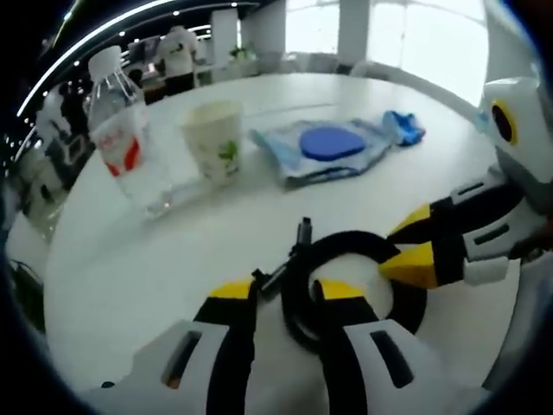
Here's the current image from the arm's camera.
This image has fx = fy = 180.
**Question:** Find how much deeper the crumpled blue wrapper at (402, 126) is than the flat plastic packet at (324, 151) in this image.
**Answer:** 81 mm

**Question:** When you look at this photo, can you tell me which of the two, point (254, 67) or point (152, 191), is positioned farther away from the camera that took it?
**Answer:** Point (254, 67)

**Question:** Tell me the distance between the camera and the paper cup at (214, 138).
**Answer:** 147 mm

**Question:** Where along the depth axis is point (264, 265), counting from the camera?
**Answer:** 134 mm

**Question:** If you measured straight from point (264, 265) to the paper cup at (214, 138) with a ruler, what would you get?
**Answer:** 115 mm

